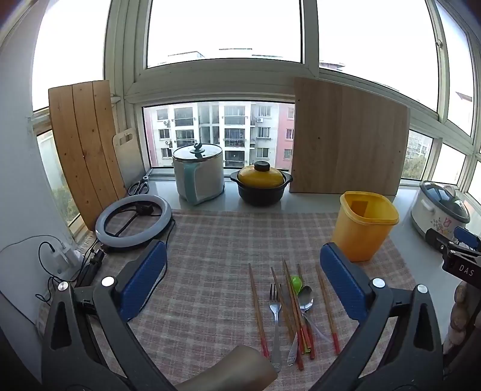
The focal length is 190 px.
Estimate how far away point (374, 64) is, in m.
0.51
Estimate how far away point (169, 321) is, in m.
0.26
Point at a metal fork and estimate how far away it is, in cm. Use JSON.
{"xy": [274, 304], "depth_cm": 29.7}
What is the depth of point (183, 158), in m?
0.53
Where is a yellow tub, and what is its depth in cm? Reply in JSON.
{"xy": [373, 207], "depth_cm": 39.0}
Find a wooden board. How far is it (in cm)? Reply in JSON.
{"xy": [351, 133], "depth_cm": 56.4}
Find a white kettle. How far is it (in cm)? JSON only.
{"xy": [197, 163], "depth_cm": 52.5}
